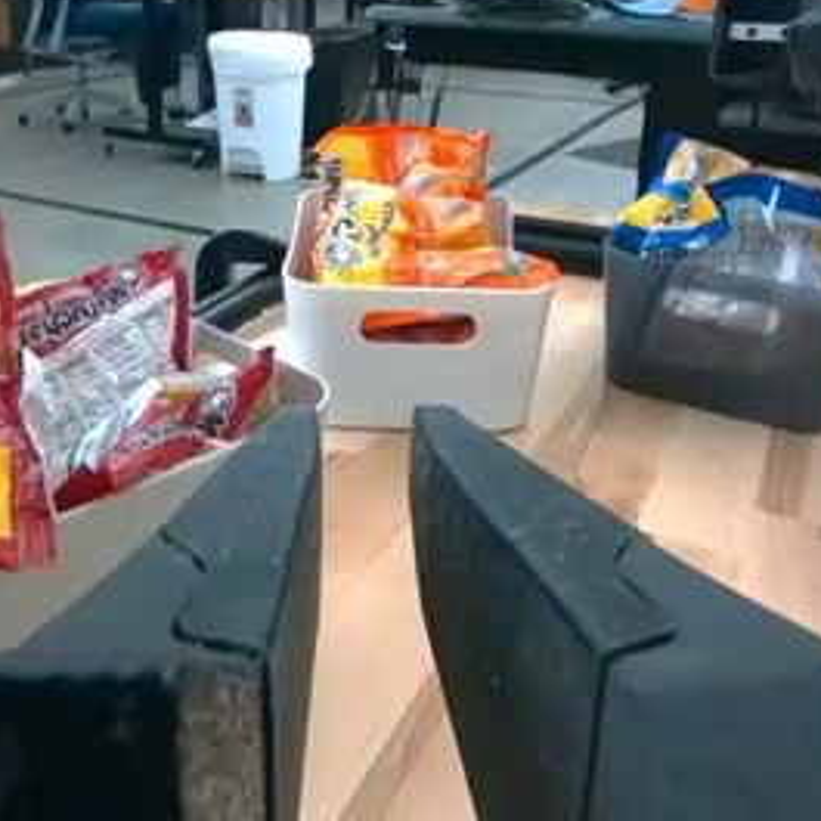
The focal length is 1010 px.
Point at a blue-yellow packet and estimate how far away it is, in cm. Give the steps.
Pixel: (807, 230)
Edges: (749, 270), (774, 168)
Span in the image = √((774 − 749)² + (270 − 168)²) = 105 px
Physical span ≈ 5.3 cm
Depth = focal length × physical span ÷ span in the image = 1010 × 5.3 ÷ 105 = 51.0 cm
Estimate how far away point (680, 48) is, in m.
1.03
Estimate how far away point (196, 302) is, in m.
0.71
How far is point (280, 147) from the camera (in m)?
4.22
